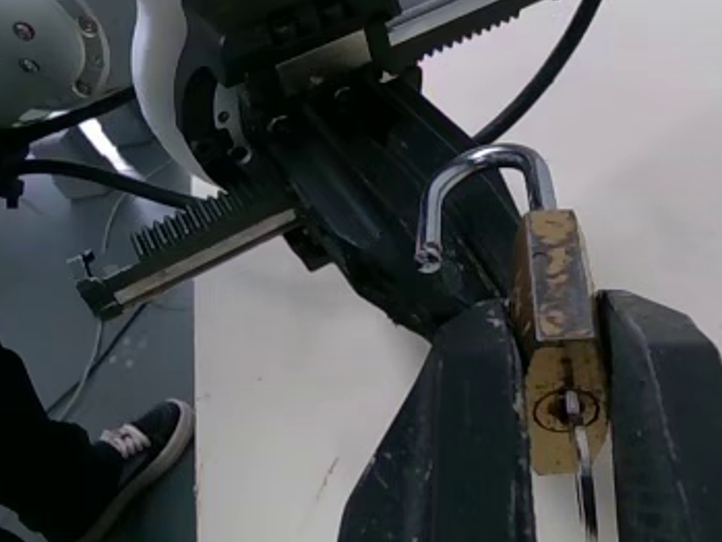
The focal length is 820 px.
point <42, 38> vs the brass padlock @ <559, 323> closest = brass padlock @ <559, 323>
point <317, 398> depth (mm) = 277
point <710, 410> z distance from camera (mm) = 67
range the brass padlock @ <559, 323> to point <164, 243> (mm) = 90
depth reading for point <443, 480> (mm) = 66
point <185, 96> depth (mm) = 174
